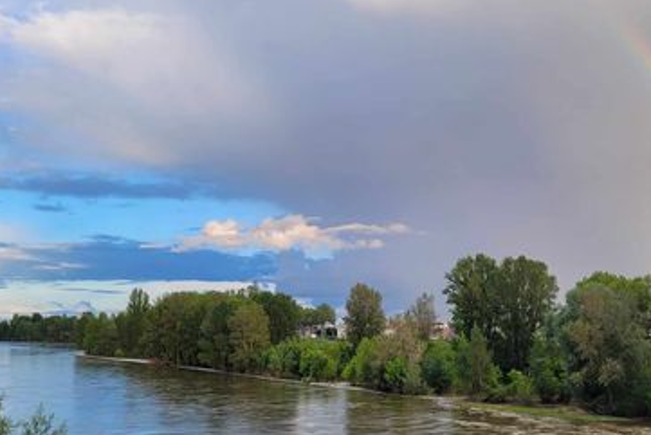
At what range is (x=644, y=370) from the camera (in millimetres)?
76028

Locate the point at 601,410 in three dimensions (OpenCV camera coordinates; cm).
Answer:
(2685, 1877, 7894)

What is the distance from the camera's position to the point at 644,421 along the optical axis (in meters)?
72.0

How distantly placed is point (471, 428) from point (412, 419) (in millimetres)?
8840

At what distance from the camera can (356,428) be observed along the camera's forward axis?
68.3m

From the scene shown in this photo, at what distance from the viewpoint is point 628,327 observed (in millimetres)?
78284

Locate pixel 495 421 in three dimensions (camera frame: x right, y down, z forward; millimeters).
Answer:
(15284, 18350, 73356)

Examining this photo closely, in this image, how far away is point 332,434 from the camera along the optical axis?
64.4 metres

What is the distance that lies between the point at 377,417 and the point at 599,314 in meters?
23.6

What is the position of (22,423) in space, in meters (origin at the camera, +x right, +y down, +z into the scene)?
(-7.41, 5.04, 20.31)

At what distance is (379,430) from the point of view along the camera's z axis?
220 feet

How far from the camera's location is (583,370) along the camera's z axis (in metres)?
78.6

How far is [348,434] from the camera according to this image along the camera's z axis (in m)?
64.6

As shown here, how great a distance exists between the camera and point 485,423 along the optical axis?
235 feet
